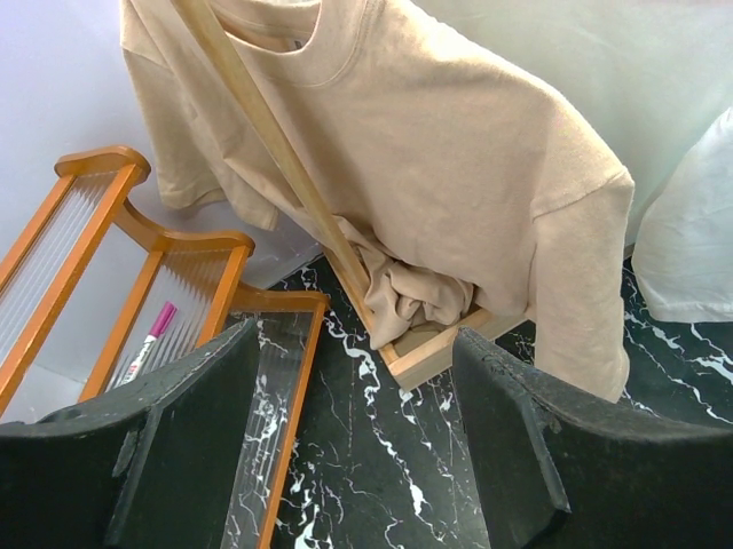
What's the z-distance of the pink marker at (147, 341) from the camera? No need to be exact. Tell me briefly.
Close to 471 mm.
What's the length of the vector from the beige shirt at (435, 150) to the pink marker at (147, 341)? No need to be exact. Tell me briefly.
About 371 mm apart.
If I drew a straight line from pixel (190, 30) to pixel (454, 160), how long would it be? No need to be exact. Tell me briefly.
They're about 163 mm apart.
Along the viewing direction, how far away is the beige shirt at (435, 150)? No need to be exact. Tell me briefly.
The camera is 254 mm from the beige shirt at (435, 150).
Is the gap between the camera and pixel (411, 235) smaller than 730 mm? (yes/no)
Yes
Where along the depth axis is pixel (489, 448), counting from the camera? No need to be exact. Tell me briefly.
It's 105 mm away.
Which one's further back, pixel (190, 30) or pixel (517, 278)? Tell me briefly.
My answer is pixel (517, 278).
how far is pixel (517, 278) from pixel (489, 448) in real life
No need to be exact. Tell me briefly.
~234 mm
